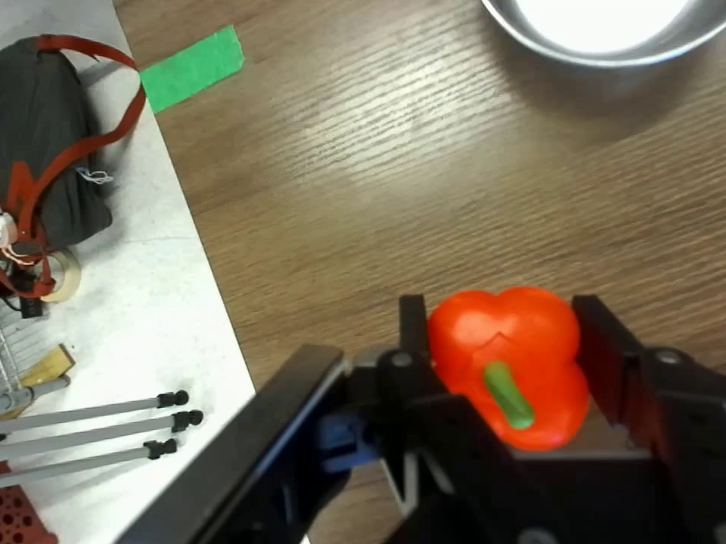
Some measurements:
Input: Depth to the orange pepper @ (527, 333), please. (in cm) Round it. Answer in JSON.
Output: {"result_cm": 15}
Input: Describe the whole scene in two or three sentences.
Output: A black gripper holds a red bell pepper with a green stem above a brown wood-grain table. A shiny metal bowl sits at the top right, and a strip of green tape is stuck near the table's edge. On the pale floor to the left are a dark bag with reddish straps, a roll of tape and three grey metal legs with black tips.
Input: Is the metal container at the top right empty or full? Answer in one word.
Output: Empty
Input: Quick one: depth of pixel (519, 499) (cm)? Round it. Answer in JSON.
Output: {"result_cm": 7}
Input: Camera distance of pixel (458, 317) (cm)? Round it. Answer in JSON.
Output: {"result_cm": 16}
Input: How far does pixel (273, 200) lie from the point of view of this shot (cm)? Round it. Answer in JSON.
Output: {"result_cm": 30}
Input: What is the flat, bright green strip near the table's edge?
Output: A piece of green tape
